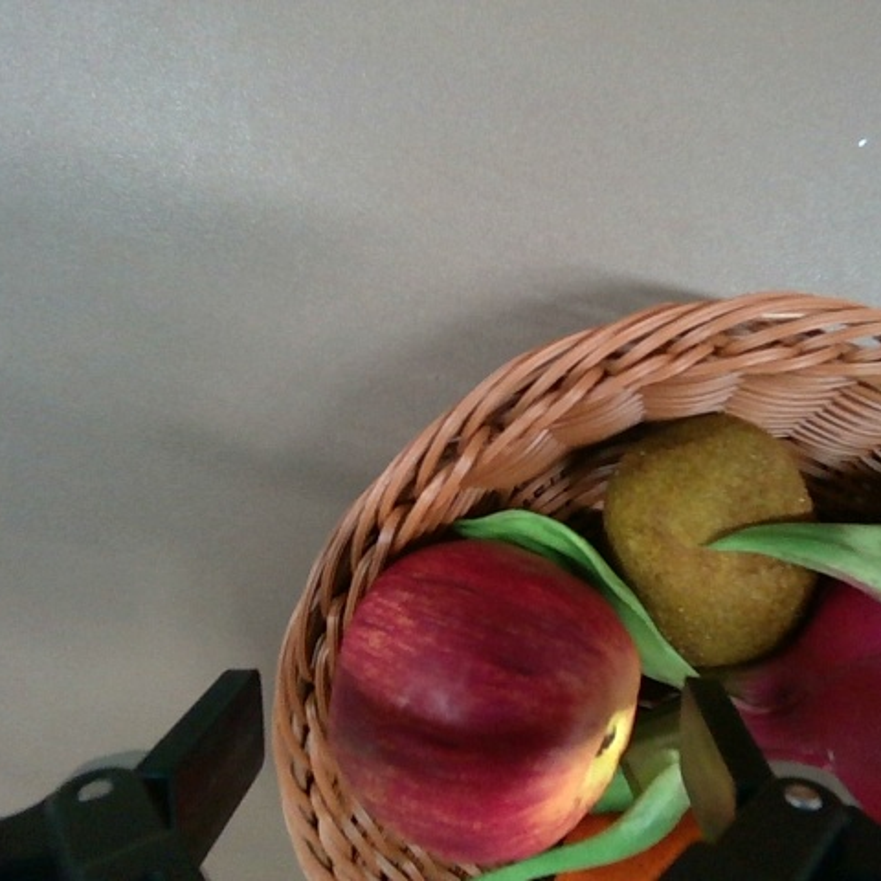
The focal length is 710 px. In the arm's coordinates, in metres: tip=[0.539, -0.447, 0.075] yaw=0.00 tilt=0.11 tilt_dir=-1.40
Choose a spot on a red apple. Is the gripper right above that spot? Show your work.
Red apple: pixel (474, 698)
Where the gripper would land: (473, 717)
Error right in the picture ≈ 0.001 m
Error up in the picture ≈ 0.015 m
Picture right, in the arm's axes = (cos(yaw), sin(yaw)) = (cos(0.00), sin(0.00)) = (1.000, 0.000)
Picture up, in the arm's axes = (-sin(yaw), cos(yaw)) = (0.000, 1.000)
Move = error right × picture right + error up × picture up = 0.001 × (1.000, 0.000) + 0.015 × (0.000, 1.000) = (0.001, 0.015) m
Goal = tip + move = (0.539, -0.447) + (0.001, 0.015) = (0.540, -0.432) m
Distance to move = √(0.001² + 0.015²) = 0.015 m
Lined up (within 0.02 m)? 0.015 < 0.02, so yes
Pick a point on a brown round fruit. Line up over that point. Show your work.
Brown round fruit: pixel (709, 535)
Where the gripper would land: (473, 717)
Error right in the picture ≈ 0.058 m
Error up in the picture ≈ 0.037 m
Picture right, in the arm's axes = (cos(yaw), sin(yaw)) = (cos(0.00), sin(0.00)) = (1.000, 0.000)
Picture up, in the arm's axes = (-sin(yaw), cos(yaw)) = (0.000, 1.000)
Move = error right × picture right + error up × picture up = 0.058 × (1.000, 0.000) + 0.037 × (0.000, 1.000) = (0.058, 0.037) m
Goal = tip + move = (0.539, -0.447) + (0.058, 0.037) = (0.597, -0.410) m
Distance to move = √(0.058² + 0.037²) = 0.069 m
Lined up before the move (within 0.02 m)? 0.069 ≥ 0.02, so no
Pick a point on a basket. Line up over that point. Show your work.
Basket: pixel (529, 397)
Where the gripper would land: (473, 717)
Error right in the picture ≈ 0.014 m
Error up in the picture ≈ 0.073 m
Picture right, in the arm's axes = (cos(yaw), sin(yaw)) = (cos(0.00), sin(0.00)) = (1.000, 0.000)
Picture up, in the arm's axes = (-sin(yaw), cos(yaw)) = (0.000, 1.000)
Move = error right × picture right + error up × picture up = 0.014 × (1.000, 0.000) + 0.073 × (0.000, 1.000) = (0.014, 0.073) m
Goal = tip + move = (0.539, -0.447) + (0.014, 0.073) = (0.553, -0.374) m
Distance to move = √(0.014² + 0.073²) = 0.074 m
Lined up before the move (within 0.02 m)? 0.074 ≥ 0.02, so no
